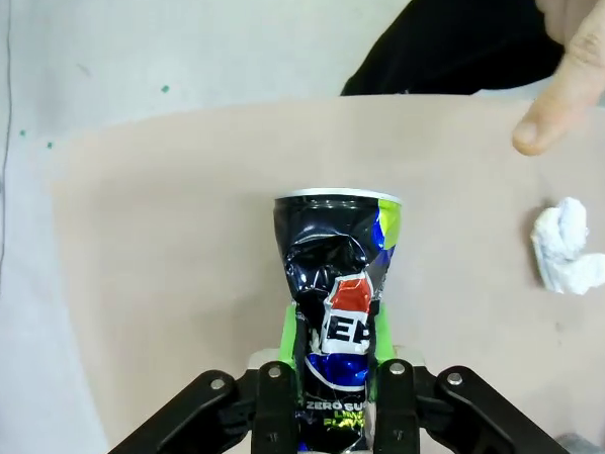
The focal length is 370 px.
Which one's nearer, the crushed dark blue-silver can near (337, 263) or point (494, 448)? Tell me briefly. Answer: Looks like point (494, 448).
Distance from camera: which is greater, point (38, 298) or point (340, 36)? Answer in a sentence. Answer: Point (340, 36) is further away.
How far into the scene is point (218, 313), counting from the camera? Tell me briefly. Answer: About 187 mm from the camera.
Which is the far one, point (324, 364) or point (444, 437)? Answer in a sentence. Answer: It would be point (324, 364).
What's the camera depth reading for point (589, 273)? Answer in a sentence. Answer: It's 181 mm away.
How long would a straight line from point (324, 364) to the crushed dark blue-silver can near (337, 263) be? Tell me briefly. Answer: About 35 mm, straight-line.
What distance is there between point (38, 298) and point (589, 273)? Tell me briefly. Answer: roughly 1206 mm
